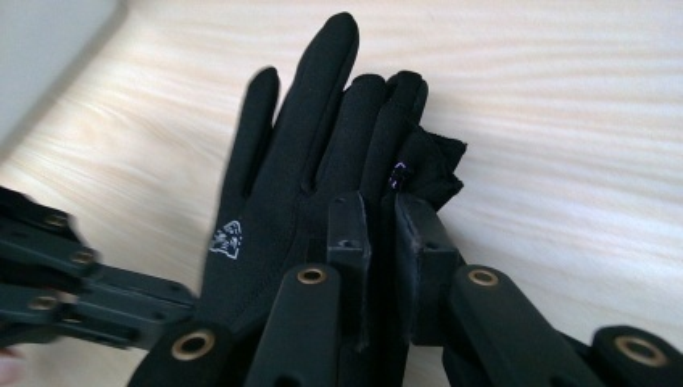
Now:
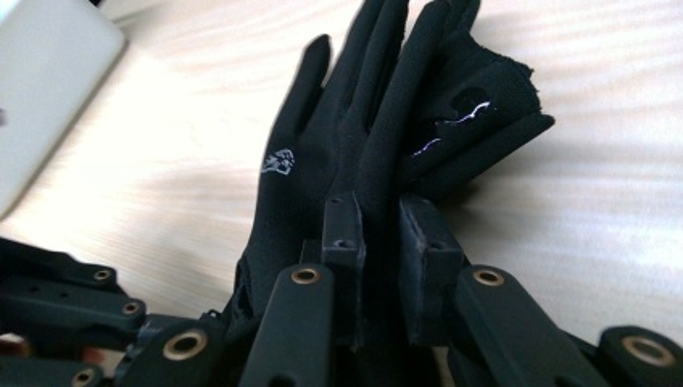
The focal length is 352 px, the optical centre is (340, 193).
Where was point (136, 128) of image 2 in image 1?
[127, 130]
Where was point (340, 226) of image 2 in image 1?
on the gripper
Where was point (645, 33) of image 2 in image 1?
[676, 231]
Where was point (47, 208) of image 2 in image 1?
hidden
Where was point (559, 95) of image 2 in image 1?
[578, 272]
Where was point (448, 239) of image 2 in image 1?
on the gripper
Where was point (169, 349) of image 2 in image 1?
on the gripper
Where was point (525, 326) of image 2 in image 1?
on the gripper
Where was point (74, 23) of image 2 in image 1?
out of view
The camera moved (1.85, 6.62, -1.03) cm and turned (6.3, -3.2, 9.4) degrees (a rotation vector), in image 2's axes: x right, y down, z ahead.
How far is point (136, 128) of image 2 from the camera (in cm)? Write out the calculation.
Same point in image 1: (127, 130)
Lens distortion: small
Corrected for the turn = (127, 130) rotated by (-6.3, 3.2, -9.4) degrees = (151, 203)
Parallax in y = 203 - 128 = 75 px
Pixels from centre = 203 - 193 = 10 px
Depth = (focal length * move down - pixels from centre * move ahead) / parallax = (352 * 6.62 - 10 * (-1.03)) / 75 = (2330.24 - (-10.3)) / 75 = 2340.54 / 75 = 31.2 cm
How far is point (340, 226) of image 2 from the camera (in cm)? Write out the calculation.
Same point in image 1: it moves with the camera, so can't triangulate
Depth by eye: about 8.2 cm
